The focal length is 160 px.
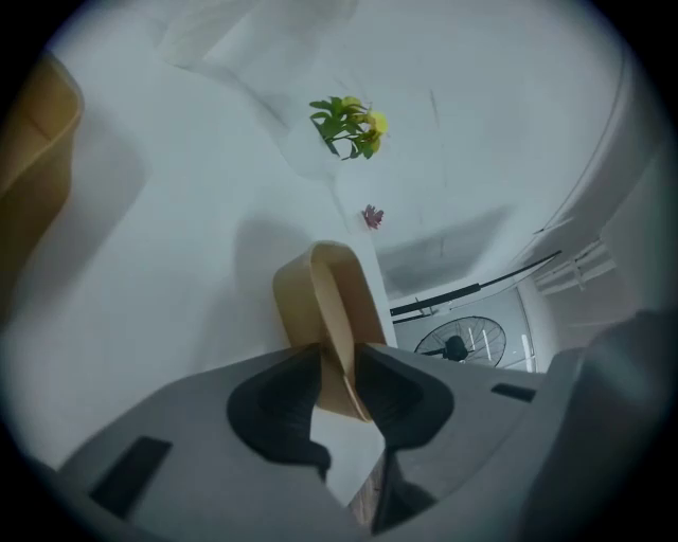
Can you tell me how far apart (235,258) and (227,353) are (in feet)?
0.231

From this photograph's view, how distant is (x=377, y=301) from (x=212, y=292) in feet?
1.240

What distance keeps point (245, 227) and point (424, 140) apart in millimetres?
456

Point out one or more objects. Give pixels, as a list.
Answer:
- tan container (331, 301)

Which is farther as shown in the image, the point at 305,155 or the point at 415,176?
the point at 415,176

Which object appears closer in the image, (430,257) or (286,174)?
(286,174)

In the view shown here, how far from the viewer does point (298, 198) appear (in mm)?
229

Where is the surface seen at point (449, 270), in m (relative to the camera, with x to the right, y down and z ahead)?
(1.045, 0.018, 1.313)

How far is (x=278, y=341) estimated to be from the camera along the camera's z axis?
0.407 ft

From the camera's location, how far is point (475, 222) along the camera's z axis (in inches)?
26.08

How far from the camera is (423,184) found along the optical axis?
1.467ft

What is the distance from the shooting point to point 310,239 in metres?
0.224

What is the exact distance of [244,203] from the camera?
0.449 ft

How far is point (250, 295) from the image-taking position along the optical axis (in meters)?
0.116

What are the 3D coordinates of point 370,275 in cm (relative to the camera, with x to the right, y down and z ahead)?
(8.8, 1.9, 42.4)

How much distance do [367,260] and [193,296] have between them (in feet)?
1.334

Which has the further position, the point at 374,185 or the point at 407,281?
the point at 407,281

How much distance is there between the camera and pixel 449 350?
1.078m
